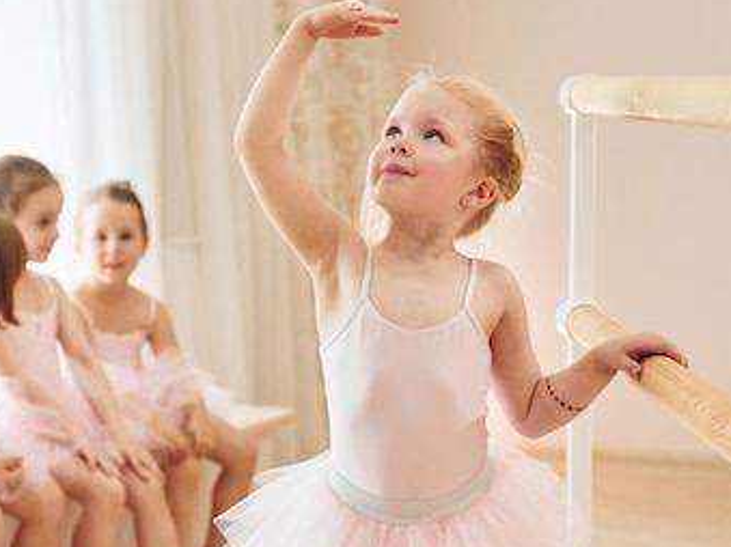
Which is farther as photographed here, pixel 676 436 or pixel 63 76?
pixel 676 436

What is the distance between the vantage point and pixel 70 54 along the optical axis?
12.2 ft

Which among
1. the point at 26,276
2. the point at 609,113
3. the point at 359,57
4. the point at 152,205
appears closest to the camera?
the point at 609,113

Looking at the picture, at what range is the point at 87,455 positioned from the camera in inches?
124

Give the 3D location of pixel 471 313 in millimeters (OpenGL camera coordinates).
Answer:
(114, -43, -1917)

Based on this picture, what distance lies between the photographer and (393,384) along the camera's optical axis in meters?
1.89

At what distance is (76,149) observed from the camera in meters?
3.70

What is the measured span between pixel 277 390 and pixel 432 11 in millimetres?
1286

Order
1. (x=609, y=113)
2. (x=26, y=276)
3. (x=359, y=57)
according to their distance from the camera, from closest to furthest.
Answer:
(x=609, y=113) < (x=26, y=276) < (x=359, y=57)

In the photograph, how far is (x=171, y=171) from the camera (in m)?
3.99

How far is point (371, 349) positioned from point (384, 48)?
3.02 m

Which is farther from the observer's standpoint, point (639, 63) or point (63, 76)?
point (639, 63)

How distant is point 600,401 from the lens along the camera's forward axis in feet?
15.9

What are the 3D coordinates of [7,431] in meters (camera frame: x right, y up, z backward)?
(-0.64, -0.28, -3.11)

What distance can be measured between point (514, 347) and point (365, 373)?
0.61 ft

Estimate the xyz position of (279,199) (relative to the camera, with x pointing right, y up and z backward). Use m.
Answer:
(-0.09, 0.08, -1.92)

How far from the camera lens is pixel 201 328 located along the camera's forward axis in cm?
406

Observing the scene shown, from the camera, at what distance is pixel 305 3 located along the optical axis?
14.3ft

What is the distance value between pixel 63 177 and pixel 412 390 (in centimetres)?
185

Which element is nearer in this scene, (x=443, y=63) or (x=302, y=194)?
(x=302, y=194)

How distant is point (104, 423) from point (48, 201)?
1.40 feet

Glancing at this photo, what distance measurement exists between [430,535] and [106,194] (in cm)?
166

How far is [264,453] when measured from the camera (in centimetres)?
384
